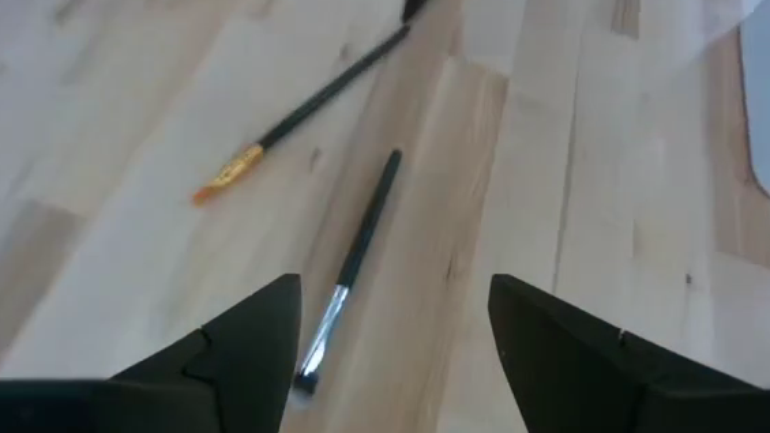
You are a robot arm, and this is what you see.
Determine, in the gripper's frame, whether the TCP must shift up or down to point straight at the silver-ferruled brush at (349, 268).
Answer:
down
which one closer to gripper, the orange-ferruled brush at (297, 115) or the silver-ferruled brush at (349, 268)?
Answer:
silver-ferruled brush
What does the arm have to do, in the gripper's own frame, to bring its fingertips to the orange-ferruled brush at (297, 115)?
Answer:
left by 4.7 cm, up by 2.6 cm, forward by 14.8 cm
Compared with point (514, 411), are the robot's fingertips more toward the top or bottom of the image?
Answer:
top
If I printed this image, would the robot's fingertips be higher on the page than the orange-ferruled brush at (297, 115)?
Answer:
no
